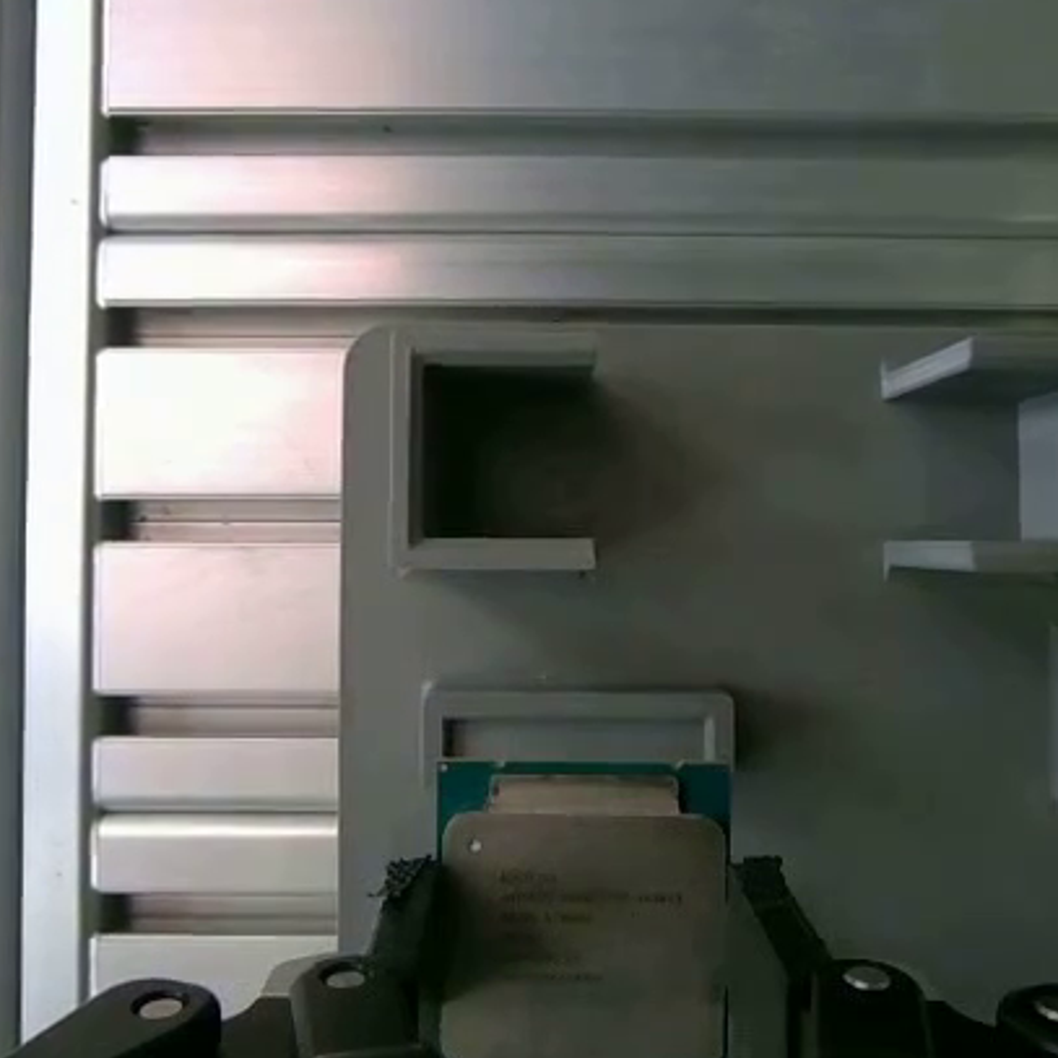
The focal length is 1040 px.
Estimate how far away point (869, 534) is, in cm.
20.4
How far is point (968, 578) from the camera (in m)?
0.204
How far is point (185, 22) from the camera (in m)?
0.214
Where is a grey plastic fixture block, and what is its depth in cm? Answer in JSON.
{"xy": [1041, 430], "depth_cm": 19.6}
